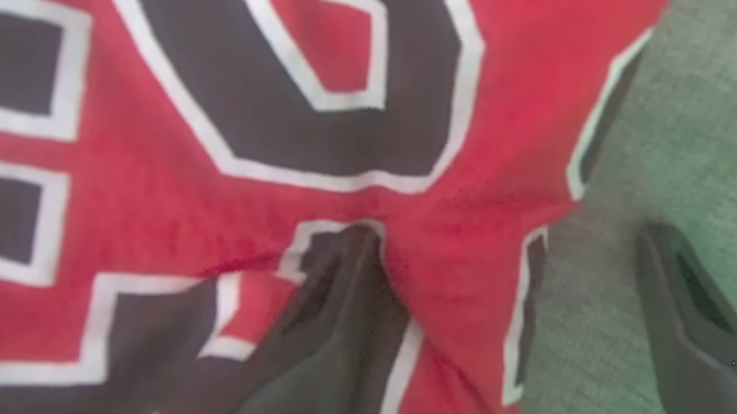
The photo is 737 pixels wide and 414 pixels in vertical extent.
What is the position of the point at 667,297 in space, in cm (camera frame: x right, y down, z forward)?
(3.8, 1.2, 7.9)

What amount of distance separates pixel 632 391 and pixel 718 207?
3.1 cm

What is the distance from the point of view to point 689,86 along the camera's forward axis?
0.085 meters

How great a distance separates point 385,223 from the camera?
0.338ft

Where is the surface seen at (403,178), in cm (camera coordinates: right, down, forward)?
(0.5, -0.4, 9.7)

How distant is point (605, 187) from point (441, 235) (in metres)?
0.026

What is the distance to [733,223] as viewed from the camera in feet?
0.280

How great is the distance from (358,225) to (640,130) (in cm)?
4.6

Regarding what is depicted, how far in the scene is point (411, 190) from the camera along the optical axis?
9.7 centimetres

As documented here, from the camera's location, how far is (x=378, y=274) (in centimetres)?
10.4

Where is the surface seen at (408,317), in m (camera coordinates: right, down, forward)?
(0.007, 0.017, 0.103)

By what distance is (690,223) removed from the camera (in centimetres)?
8.8

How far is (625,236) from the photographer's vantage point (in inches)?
3.62

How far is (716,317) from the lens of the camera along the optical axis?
75 mm

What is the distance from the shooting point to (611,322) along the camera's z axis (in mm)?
95
